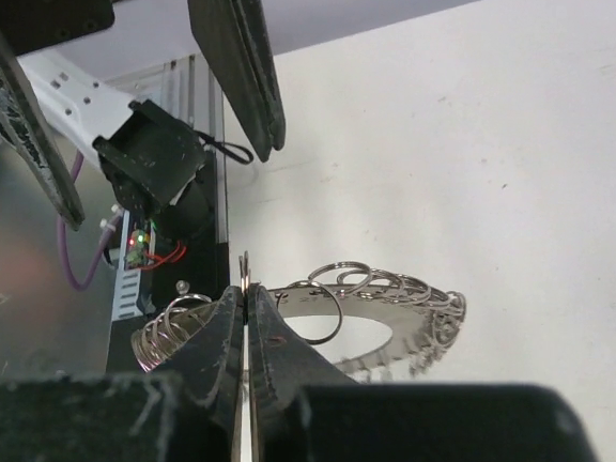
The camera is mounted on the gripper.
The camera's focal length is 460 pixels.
1. At what distance from the camera does the spot at pixel [152, 55] appear? (Unit: inches)
26.8 in
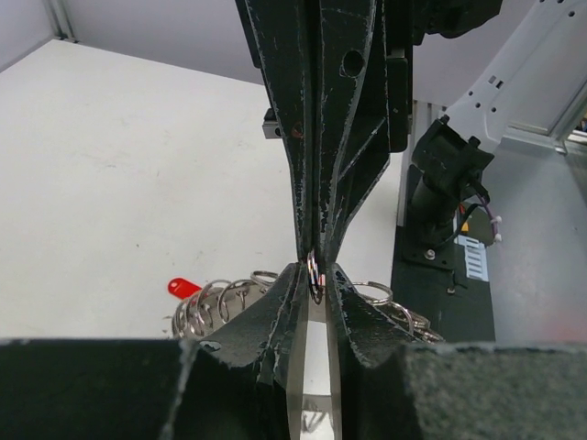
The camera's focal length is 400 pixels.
2. At what distance from the camera does the spot at pixel [95, 185] appear? (Unit: inches)
20.5 in
